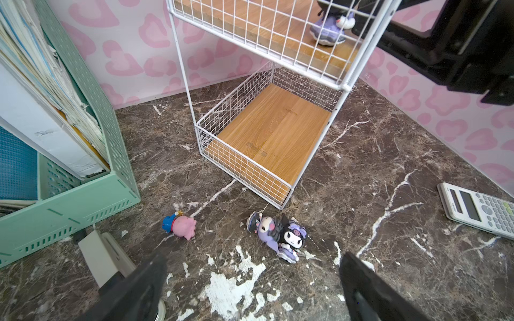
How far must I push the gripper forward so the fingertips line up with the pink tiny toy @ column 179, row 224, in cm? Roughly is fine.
roughly 14 cm

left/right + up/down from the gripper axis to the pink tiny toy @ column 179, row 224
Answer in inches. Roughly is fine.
left by 4 in; down by 5 in

